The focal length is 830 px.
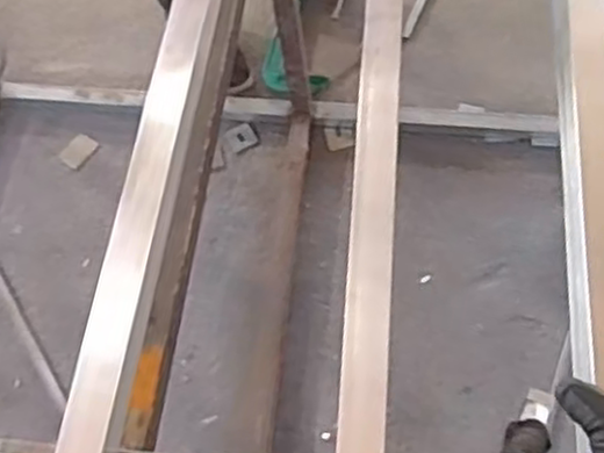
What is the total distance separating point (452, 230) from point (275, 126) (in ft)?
1.462

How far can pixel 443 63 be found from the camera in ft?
6.455

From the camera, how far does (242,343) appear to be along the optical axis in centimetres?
165.3

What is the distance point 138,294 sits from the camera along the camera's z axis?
2.549 feet

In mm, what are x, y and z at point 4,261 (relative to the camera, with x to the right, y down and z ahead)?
(-595, 66, 1741)

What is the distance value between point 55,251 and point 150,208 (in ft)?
3.401

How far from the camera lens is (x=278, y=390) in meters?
1.610

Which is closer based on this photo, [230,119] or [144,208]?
[144,208]

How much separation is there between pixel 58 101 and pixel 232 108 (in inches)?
15.23

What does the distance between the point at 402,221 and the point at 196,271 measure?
0.424 meters

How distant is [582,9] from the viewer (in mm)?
786

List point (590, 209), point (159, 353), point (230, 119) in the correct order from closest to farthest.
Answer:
point (590, 209) < point (159, 353) < point (230, 119)

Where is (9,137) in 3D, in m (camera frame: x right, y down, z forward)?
(-0.631, -0.198, 1.855)

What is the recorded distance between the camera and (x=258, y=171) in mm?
1823

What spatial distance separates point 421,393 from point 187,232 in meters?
0.825

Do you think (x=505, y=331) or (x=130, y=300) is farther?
(x=505, y=331)

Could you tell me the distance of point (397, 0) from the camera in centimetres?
89.1

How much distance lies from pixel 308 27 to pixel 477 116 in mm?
477

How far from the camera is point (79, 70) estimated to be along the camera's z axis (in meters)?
1.934

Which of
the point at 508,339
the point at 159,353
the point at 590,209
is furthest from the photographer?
the point at 508,339

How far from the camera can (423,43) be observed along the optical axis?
196.8cm

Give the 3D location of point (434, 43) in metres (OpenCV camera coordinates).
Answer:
(0.325, -0.447, 1.965)

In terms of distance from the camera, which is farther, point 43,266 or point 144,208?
point 43,266
